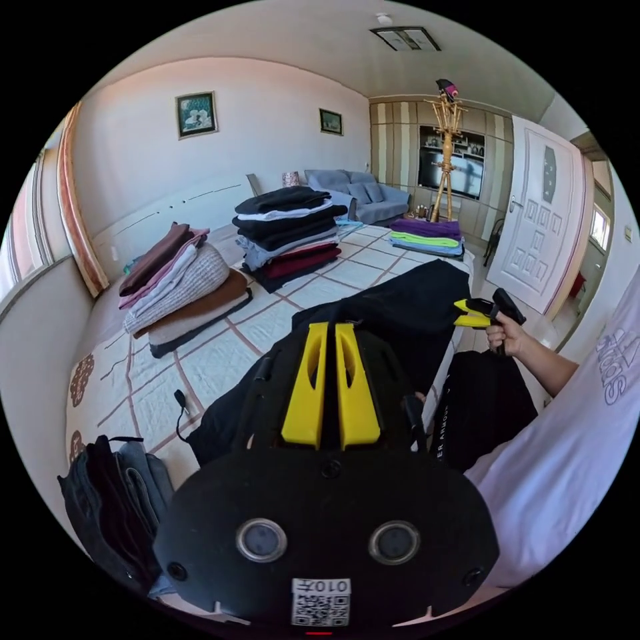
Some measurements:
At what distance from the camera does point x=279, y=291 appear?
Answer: 29.7 in
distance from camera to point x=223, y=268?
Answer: 21.5 in
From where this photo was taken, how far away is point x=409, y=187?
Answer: 137.3 in
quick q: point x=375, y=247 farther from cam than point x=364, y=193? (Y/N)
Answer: N
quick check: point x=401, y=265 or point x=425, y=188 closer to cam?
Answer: point x=401, y=265
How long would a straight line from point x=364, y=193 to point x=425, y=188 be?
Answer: 66.3 in
